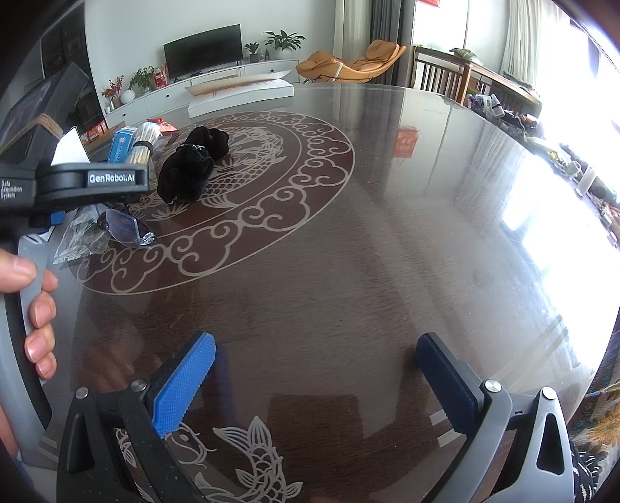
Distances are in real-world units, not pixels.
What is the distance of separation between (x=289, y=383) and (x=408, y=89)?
71.0 cm

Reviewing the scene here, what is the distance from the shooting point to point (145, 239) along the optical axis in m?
0.15

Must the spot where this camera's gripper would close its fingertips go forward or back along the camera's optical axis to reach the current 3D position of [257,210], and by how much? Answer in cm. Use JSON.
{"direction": "forward", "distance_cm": 4.2}

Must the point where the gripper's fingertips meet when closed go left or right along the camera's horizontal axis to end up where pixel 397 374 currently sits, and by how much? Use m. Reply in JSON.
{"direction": "right", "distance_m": 0.040}

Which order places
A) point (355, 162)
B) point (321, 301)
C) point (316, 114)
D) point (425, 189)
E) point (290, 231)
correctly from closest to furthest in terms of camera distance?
1. point (321, 301)
2. point (290, 231)
3. point (425, 189)
4. point (355, 162)
5. point (316, 114)

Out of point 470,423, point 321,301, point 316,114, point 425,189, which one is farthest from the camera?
point 316,114

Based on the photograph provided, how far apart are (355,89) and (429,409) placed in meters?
0.58

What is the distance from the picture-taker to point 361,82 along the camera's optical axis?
158.5 centimetres

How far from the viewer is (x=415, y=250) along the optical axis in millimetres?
149

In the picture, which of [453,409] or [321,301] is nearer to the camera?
[453,409]

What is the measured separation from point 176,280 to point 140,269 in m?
0.04

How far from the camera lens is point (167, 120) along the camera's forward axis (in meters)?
0.35

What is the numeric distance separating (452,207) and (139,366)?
0.845ft

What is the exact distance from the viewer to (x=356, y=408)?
9.5cm

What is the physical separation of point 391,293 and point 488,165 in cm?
26.9

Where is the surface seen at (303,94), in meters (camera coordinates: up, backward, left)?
(0.338, -0.383, 0.020)

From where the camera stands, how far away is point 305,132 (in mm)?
257

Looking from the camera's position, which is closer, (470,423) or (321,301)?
(470,423)

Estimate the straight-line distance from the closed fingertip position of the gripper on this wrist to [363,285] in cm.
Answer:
3.8

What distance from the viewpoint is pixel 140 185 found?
117 millimetres

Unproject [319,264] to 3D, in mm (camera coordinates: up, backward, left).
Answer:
(1, -142, -4)

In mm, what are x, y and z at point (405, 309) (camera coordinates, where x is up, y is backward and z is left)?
(-24, -124, -51)

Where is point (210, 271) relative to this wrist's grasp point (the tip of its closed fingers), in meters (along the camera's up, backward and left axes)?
(0.033, -0.010, 0.065)

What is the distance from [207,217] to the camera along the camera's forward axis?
0.17m

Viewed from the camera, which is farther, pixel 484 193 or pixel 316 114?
pixel 316 114

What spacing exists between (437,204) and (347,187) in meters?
0.08

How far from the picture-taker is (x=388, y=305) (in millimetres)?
126
